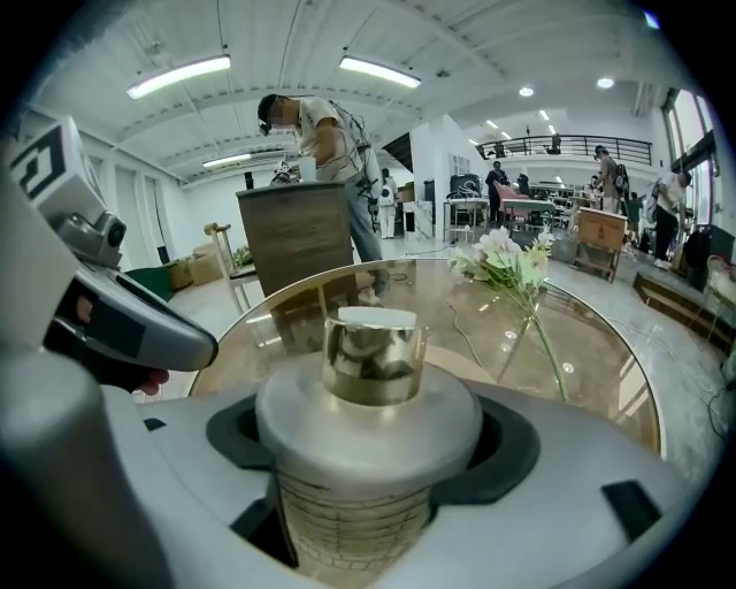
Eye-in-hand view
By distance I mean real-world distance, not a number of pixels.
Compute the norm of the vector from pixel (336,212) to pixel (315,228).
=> 122 mm
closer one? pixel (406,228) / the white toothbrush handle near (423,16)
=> Not in frame
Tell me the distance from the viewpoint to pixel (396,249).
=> 2724 mm
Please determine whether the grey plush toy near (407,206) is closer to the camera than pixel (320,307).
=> Not in the image
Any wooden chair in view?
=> Yes
